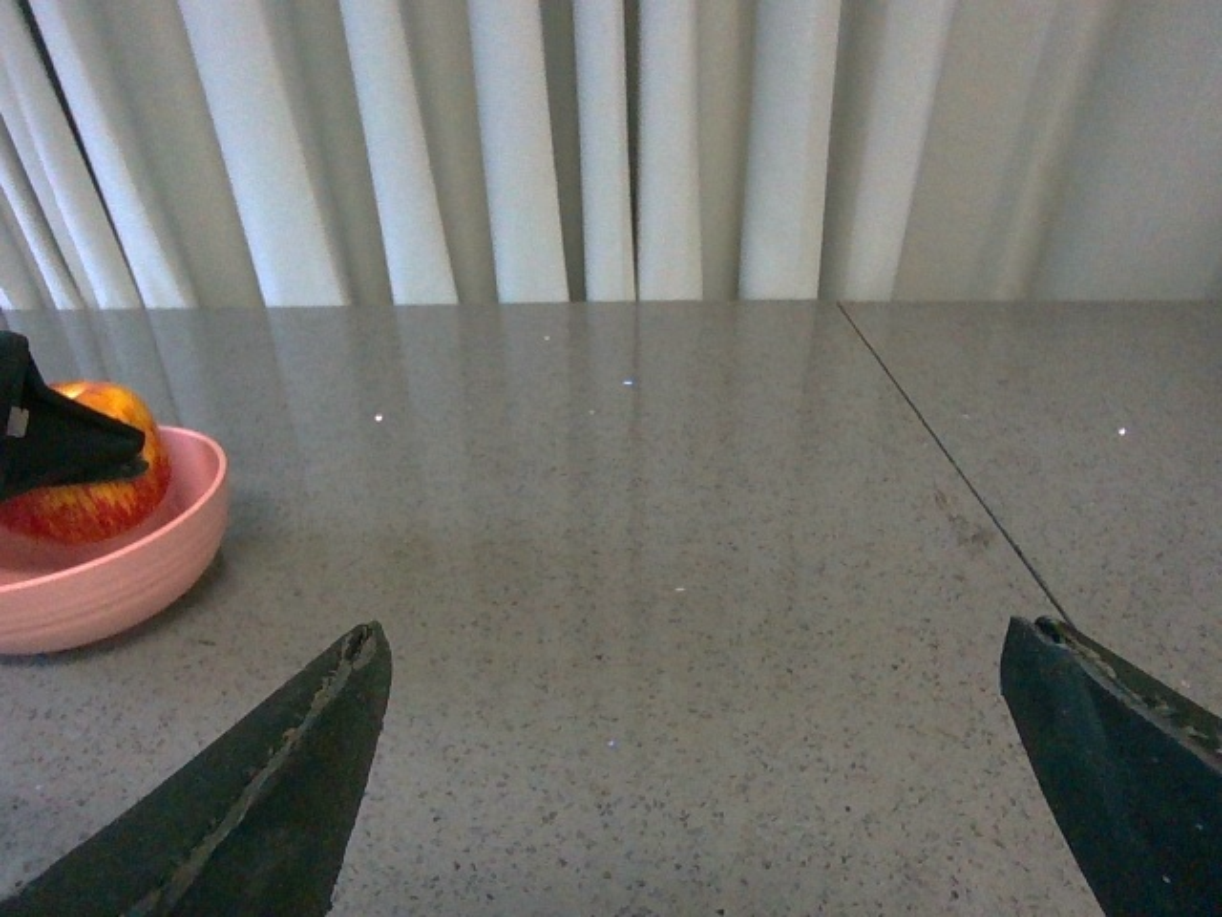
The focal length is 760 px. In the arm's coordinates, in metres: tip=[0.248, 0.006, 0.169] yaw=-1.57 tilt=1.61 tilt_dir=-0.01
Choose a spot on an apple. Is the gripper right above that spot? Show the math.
Apple: at (69, 514)
Going straight down, the gripper lands: below the picture
Offset right in the picture ≈ -0.247 m
Offset up in the picture ≈ 0.202 m
Picture right, in the arm's axes = (cos(yaw), sin(yaw)) = (cos(-1.57), sin(-1.57)) = (0.001, -1.000)
Picture up, in the arm's axes = (-sin(yaw), cos(yaw)) = (1.000, 0.001)
Move = offset right * picture right + offset up * picture up = -0.247 * (0.001, -1.000) + 0.202 * (1.000, 0.001) = (0.202, 0.247) m
New position = tip + move = (0.248, 0.006) + (0.202, 0.247) = (0.450, 0.253) m
Distance to move = sqrt(0.202^2 + 0.247^2) = 0.319 m
Lined up (within 0.02 m)? 0.319 >= 0.02, so no
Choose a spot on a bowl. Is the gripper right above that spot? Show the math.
Bowl: at (65, 597)
Going straight down, the gripper lands: below the picture
Offset right in the picture ≈ -0.223 m
Offset up in the picture ≈ 0.157 m
Picture right, in the arm's axes = (cos(yaw), sin(yaw)) = (cos(-1.57), sin(-1.57)) = (0.001, -1.000)
Picture up, in the arm's axes = (-sin(yaw), cos(yaw)) = (1.000, 0.001)
Move = offset right * picture right + offset up * picture up = -0.223 * (0.001, -1.000) + 0.157 * (1.000, 0.001) = (0.157, 0.223) m
New position = tip + move = (0.248, 0.006) + (0.157, 0.223) = (0.405, 0.229) m
Distance to move = sqrt(0.157^2 + 0.223^2) = 0.273 m
Lined up (within 0.02 m)? 0.273 >= 0.02, so no
